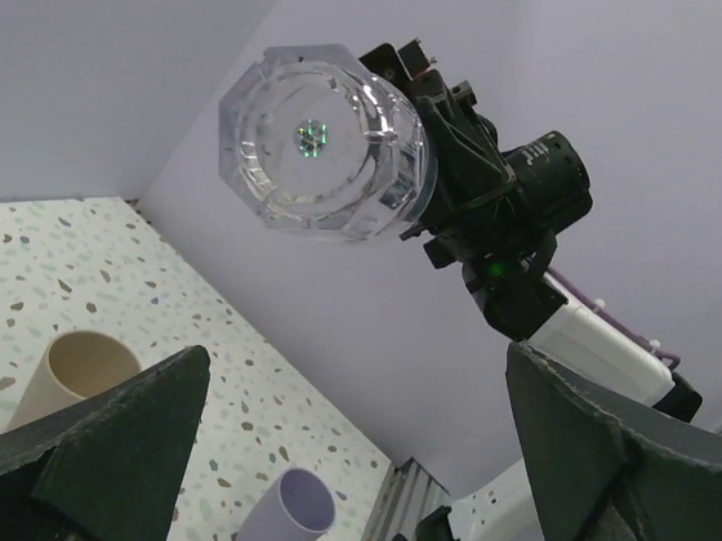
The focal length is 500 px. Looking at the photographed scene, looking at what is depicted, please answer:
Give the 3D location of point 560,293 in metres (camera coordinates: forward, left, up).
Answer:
(0.411, -0.166, -0.019)

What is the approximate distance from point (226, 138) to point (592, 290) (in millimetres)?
746

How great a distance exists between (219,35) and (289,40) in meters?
0.12

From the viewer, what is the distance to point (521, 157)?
36.7 centimetres

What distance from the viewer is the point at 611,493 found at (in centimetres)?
7.8

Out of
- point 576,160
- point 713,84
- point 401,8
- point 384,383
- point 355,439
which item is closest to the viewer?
point 576,160

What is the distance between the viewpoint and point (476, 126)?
0.31 metres

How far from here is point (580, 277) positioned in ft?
2.60

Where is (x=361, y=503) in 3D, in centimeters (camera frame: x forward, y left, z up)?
(76.9, -0.1, -35.6)

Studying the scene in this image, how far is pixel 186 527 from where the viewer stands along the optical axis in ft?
1.82

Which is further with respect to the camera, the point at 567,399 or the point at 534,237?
the point at 534,237

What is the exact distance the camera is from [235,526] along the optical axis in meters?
0.59

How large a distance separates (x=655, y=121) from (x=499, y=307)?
20.56 inches

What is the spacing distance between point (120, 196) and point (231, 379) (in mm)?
439

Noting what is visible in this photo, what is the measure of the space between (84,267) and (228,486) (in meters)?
0.38

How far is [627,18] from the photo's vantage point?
2.337 ft

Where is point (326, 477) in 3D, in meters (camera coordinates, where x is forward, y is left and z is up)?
(0.761, 0.051, -0.312)

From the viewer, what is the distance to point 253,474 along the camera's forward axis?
673 mm

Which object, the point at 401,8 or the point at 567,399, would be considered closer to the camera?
the point at 567,399

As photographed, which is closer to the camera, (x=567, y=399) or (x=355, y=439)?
(x=567, y=399)

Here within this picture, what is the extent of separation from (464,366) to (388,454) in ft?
0.77

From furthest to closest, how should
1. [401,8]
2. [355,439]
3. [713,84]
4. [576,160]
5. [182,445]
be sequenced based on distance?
[355,439]
[401,8]
[713,84]
[576,160]
[182,445]

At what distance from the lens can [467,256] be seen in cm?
39.5
